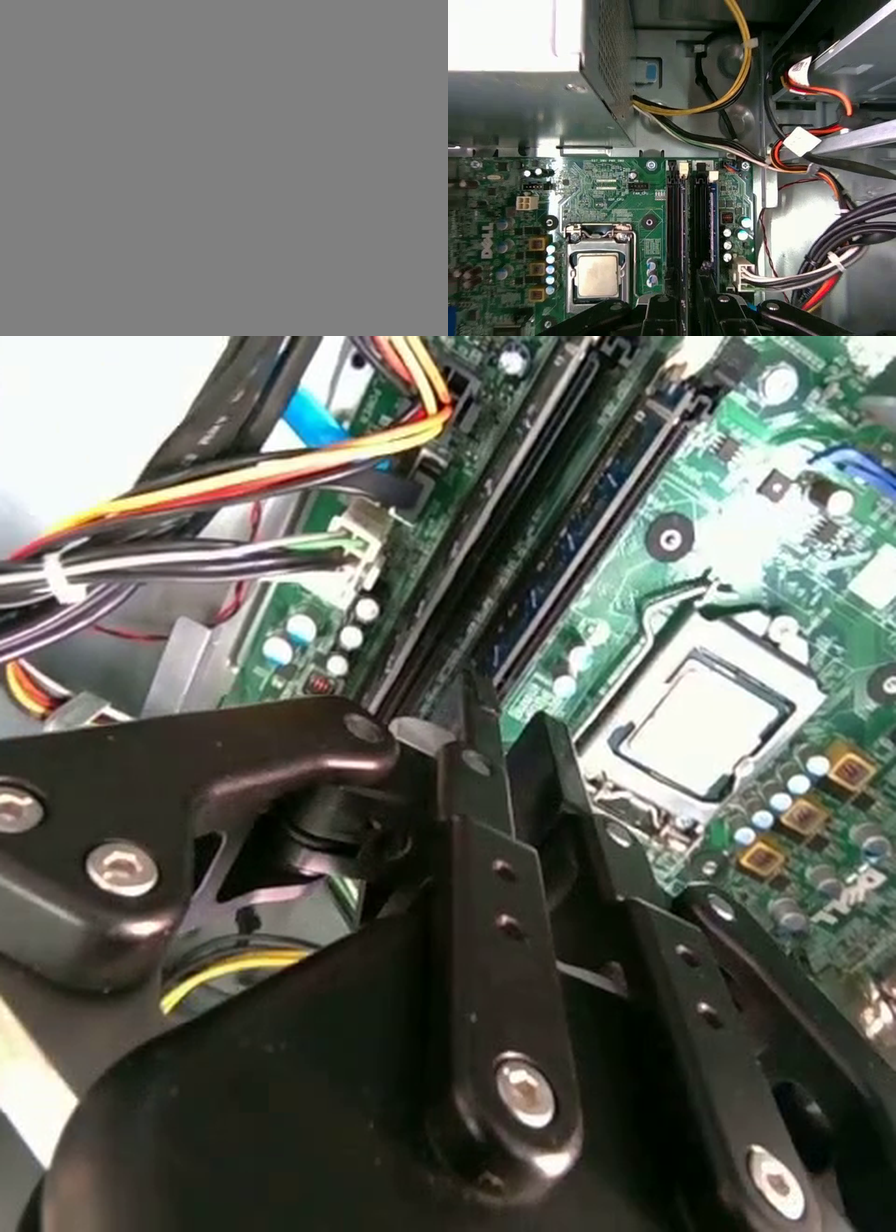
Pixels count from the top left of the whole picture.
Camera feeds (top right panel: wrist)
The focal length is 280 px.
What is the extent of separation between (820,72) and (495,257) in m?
0.257

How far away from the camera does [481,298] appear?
20.3 cm

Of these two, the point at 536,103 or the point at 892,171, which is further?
the point at 892,171

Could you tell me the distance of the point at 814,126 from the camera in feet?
0.737

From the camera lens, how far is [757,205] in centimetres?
22.3

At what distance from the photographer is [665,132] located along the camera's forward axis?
0.225 meters

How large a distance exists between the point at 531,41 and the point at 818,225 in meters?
0.242

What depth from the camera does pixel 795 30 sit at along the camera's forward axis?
182mm

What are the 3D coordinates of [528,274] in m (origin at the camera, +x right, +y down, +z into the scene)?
(-0.107, 0.077, 0.205)

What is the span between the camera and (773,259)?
0.227 meters

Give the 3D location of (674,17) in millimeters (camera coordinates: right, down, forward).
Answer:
(3, -120, 214)

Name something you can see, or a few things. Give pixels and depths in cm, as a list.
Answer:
- memory stick [712,223]: 19.5 cm

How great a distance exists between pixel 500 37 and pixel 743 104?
0.190 m

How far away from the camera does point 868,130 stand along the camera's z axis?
0.367ft

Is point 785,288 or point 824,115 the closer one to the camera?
point 785,288

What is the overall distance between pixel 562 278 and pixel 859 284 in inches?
9.60

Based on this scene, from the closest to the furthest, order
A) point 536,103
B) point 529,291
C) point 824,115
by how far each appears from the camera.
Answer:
point 536,103 → point 529,291 → point 824,115

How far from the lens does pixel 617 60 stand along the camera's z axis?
0.134m
